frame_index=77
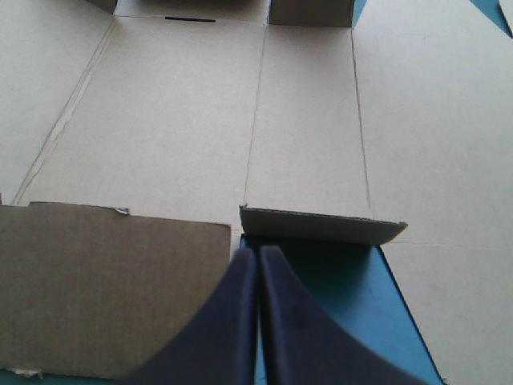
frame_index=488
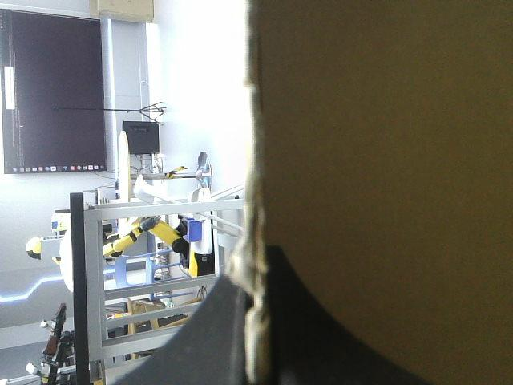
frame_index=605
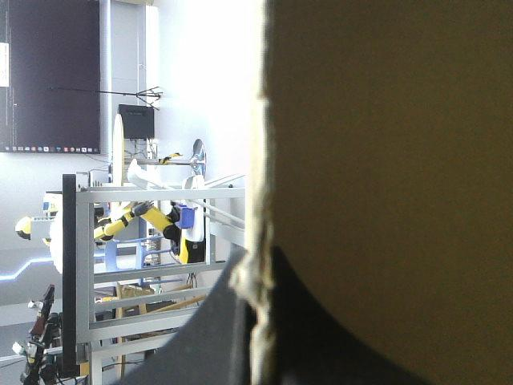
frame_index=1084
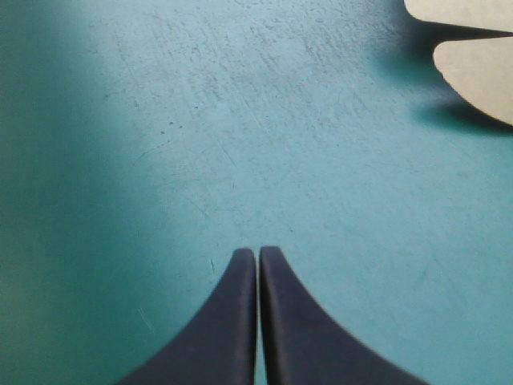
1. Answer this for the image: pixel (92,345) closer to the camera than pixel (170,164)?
Yes.
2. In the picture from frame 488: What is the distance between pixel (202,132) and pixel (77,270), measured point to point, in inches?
95
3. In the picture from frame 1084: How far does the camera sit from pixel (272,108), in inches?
15
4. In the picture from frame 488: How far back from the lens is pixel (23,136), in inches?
188
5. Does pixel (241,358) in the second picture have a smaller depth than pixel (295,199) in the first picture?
Yes.
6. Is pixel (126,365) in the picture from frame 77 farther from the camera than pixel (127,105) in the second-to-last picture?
No.
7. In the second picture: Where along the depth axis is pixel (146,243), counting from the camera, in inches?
189
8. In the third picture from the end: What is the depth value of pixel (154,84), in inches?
206
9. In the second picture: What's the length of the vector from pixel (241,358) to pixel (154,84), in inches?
214
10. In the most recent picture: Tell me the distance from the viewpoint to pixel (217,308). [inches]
3
